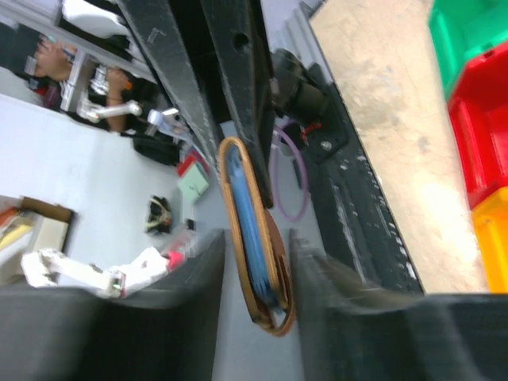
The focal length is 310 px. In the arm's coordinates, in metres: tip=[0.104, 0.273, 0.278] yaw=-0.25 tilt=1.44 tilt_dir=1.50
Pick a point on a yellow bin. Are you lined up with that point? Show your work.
Yellow bin: pixel (490, 213)
Going straight down, the gripper lands at: (484, 291)
Offset right in the picture ≈ 0.042 m
Offset up in the picture ≈ 0.049 m
Picture right, in the arm's axes = (cos(yaw), sin(yaw)) = (cos(-0.25), sin(-0.25)) = (0.969, -0.247)
Picture up, in the arm's axes = (-sin(yaw), cos(yaw)) = (0.247, 0.969)
Move = offset right × picture right + offset up × picture up = 0.042 × (0.969, -0.247) + 0.049 × (0.247, 0.969) = (0.053, 0.037) m
Target = tip + move = (0.104, 0.273) + (0.053, 0.037) = (0.157, 0.310) m
Length of the move = √(0.053² + 0.037²) = 0.065 m
Lined up (within 0.02 m)? 0.065 ≥ 0.02, so no
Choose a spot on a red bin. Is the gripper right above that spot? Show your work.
Red bin: pixel (479, 99)
Going straight down, the gripper lands at: (484, 291)
Offset right in the picture ≈ 0.062 m
Offset up in the picture ≈ 0.169 m
Picture right, in the arm's axes = (cos(yaw), sin(yaw)) = (cos(-0.25), sin(-0.25)) = (0.969, -0.247)
Picture up, in the arm's axes = (-sin(yaw), cos(yaw)) = (0.247, 0.969)
Move = offset right × picture right + offset up × picture up = 0.062 × (0.969, -0.247) + 0.169 × (0.247, 0.969) = (0.102, 0.148) m
Target = tip + move = (0.104, 0.273) + (0.102, 0.148) = (0.206, 0.421) m
Length of the move = √(0.102² + 0.148²) = 0.180 m
Lined up (within 0.02 m)? 0.180 ≥ 0.02, so no
